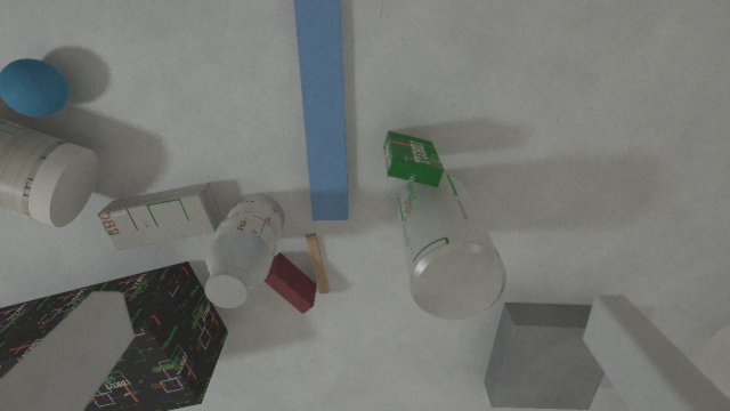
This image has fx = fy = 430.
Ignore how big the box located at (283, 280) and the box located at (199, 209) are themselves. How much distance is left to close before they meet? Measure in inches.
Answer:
2.4
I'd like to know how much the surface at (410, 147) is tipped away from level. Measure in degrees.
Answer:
90
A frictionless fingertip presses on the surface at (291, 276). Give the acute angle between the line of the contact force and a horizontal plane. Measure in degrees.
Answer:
0
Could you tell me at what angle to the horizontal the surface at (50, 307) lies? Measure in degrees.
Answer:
90
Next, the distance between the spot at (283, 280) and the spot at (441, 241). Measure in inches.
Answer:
6.9
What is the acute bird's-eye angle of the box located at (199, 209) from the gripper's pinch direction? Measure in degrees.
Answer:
12
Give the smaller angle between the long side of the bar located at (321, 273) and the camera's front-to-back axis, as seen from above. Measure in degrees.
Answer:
8
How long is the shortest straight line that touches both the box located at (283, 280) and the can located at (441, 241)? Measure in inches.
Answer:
4.4
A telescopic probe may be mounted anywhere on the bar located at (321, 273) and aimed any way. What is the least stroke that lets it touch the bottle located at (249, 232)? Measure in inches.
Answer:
0.9
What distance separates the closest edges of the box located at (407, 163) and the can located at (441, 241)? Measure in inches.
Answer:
0.5
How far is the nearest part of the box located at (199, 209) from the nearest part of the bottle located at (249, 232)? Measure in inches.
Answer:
0.3
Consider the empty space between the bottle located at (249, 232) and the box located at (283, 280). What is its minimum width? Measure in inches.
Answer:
0.7
